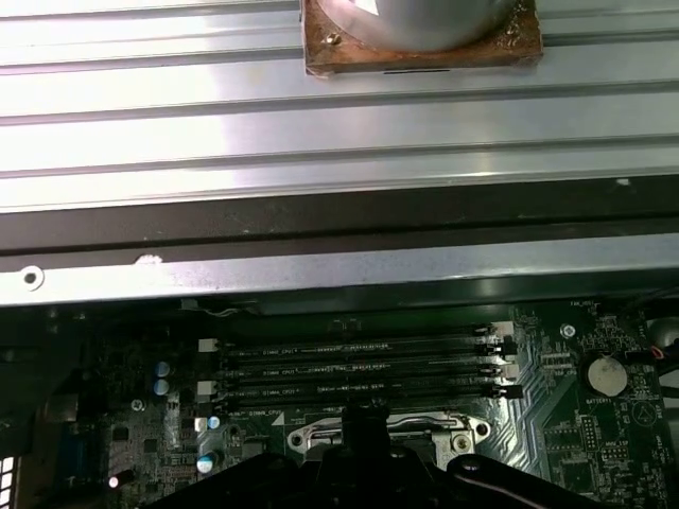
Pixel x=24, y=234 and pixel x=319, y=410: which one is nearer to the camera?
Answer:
pixel x=24, y=234
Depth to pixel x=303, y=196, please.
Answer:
3.3 inches
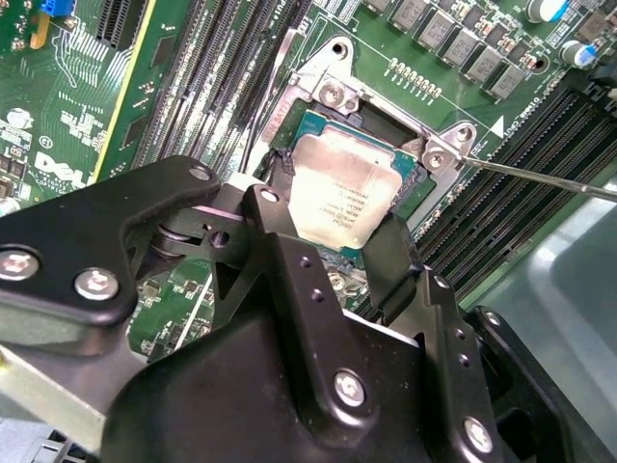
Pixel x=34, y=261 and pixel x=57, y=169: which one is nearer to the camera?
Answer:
pixel x=34, y=261
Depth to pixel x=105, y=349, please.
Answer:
2.5 inches
